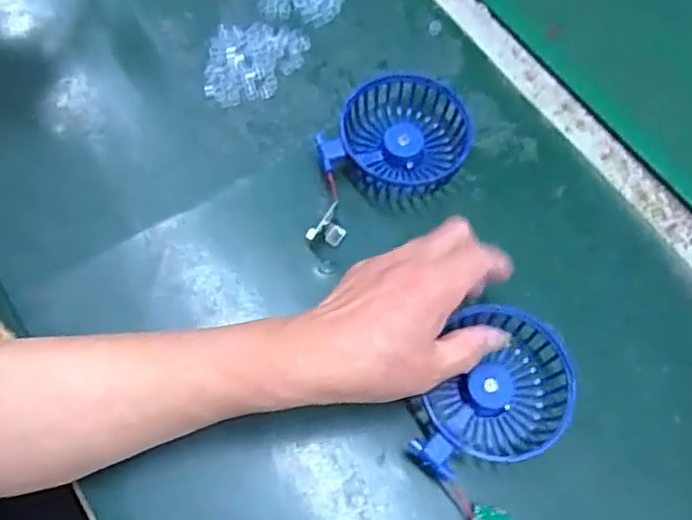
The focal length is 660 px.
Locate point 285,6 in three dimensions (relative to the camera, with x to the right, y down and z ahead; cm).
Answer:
(-4.8, -20.0, 52.5)

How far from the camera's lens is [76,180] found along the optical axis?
47.2 centimetres

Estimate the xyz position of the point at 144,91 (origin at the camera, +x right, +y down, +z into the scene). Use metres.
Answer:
(-0.153, -0.128, 0.505)

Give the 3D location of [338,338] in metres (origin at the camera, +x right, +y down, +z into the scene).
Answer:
(-0.004, 0.040, 0.340)

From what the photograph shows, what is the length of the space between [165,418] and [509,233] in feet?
0.831

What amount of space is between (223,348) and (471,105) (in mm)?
267

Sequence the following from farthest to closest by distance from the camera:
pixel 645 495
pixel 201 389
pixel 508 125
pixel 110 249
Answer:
pixel 508 125
pixel 110 249
pixel 645 495
pixel 201 389

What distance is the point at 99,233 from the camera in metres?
0.451

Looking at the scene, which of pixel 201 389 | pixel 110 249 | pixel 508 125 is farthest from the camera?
pixel 508 125

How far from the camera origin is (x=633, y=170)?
0.489 metres

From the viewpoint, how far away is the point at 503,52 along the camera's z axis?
0.529m

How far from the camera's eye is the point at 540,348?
40.7 cm

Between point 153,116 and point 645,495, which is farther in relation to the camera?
point 153,116

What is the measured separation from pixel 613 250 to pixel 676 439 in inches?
4.98

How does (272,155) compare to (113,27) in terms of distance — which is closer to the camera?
(272,155)

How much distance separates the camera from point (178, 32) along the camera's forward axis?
51.8cm

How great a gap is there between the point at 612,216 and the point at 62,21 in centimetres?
45.2

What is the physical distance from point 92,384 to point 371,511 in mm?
171

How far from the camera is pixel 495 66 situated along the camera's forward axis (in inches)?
20.38

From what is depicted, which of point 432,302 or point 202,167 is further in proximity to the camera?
point 202,167

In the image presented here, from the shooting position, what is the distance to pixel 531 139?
0.490 meters

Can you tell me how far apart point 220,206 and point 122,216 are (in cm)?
6.8

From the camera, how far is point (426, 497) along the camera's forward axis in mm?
387
